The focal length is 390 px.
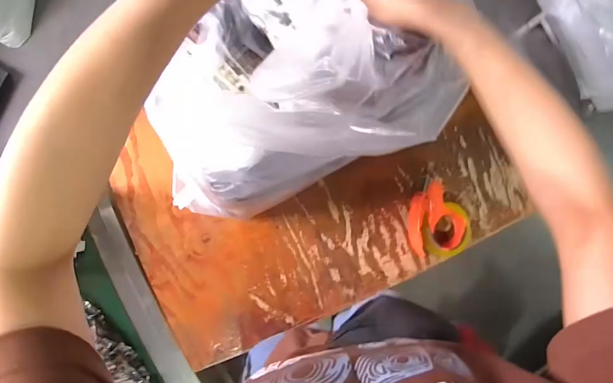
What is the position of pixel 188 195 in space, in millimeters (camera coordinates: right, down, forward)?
(-224, 5, 723)

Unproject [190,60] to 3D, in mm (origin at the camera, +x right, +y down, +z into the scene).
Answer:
(-144, -166, 460)

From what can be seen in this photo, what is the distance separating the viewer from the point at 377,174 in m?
0.80

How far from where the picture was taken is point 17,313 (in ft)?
0.49

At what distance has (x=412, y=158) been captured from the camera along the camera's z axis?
80.9 centimetres

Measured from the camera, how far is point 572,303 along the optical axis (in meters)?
0.23

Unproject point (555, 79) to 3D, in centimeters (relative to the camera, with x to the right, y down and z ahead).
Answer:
(123.6, -58.7, 162.1)

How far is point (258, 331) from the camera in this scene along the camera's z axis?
756 millimetres

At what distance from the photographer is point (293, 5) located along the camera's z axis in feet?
1.26

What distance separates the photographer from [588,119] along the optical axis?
168.6 cm

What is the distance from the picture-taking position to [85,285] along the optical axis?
0.72 m

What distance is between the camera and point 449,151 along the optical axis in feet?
2.69
